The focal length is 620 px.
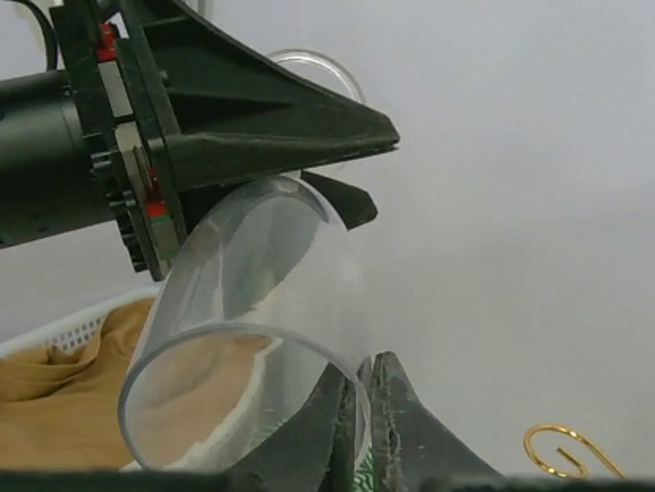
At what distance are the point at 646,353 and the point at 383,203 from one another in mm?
289

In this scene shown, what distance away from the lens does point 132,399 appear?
5.23 inches

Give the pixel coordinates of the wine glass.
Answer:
(246, 306)

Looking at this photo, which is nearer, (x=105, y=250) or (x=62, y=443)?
(x=62, y=443)

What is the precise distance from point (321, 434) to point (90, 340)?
0.769m

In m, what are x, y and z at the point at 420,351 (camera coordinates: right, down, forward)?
(0.100, 0.114, 0.657)

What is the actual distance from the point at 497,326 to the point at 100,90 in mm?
461

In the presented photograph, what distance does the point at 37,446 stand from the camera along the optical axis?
62.8 centimetres

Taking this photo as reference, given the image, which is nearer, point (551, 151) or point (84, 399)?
point (551, 151)

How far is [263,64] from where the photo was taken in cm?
22.4

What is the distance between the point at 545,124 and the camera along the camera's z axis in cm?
50.5

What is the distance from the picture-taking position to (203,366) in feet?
0.506

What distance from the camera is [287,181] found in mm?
209

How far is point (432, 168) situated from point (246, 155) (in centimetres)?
41.4

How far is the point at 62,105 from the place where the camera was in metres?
0.212

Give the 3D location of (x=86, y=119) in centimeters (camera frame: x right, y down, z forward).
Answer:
(-7.3, -3.8, 19.7)

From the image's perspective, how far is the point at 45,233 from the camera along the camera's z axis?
0.225 m

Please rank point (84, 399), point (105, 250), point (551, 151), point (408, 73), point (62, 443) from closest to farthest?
point (551, 151) → point (408, 73) → point (62, 443) → point (84, 399) → point (105, 250)
